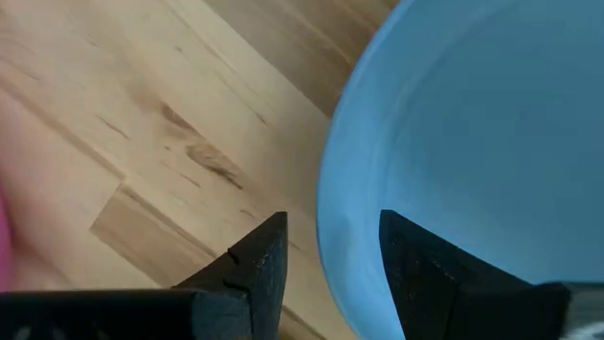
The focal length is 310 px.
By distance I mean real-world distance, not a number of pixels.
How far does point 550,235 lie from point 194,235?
162 millimetres

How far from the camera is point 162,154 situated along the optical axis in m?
0.147

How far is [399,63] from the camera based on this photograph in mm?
105

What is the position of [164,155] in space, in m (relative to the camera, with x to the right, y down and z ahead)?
(-0.064, -0.007, 0.147)

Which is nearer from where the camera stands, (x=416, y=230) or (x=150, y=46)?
(x=416, y=230)

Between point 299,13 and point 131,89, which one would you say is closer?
point 299,13

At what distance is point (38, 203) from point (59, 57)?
8.2cm

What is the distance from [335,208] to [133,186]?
0.105 metres

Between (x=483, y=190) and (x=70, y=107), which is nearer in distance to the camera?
(x=483, y=190)

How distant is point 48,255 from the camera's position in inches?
7.10

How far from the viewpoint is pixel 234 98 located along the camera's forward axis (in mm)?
133

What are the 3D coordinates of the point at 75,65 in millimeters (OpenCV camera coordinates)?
(-100, -46, 138)

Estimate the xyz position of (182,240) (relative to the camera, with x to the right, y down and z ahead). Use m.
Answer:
(-0.062, 0.037, 0.163)

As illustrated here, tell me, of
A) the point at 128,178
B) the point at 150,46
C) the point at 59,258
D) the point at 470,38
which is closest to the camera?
the point at 470,38

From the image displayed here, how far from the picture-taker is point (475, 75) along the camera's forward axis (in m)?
0.112

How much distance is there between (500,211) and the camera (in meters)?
0.127

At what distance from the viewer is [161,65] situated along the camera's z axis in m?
0.133

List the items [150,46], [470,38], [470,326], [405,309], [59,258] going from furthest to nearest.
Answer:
[59,258], [150,46], [470,38], [405,309], [470,326]

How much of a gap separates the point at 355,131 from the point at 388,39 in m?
0.031

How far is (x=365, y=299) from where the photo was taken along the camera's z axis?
0.130m

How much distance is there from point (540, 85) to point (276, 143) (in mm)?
103

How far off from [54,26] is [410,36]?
14.6cm

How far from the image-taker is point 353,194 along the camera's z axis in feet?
0.392
